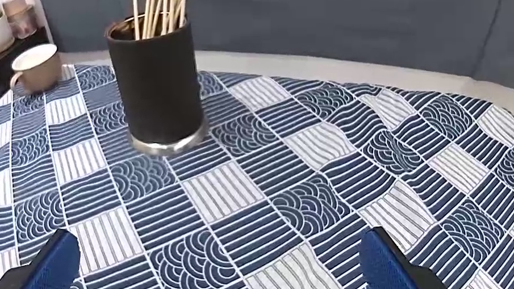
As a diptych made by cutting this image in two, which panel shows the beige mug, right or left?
left

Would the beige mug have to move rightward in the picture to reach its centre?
yes

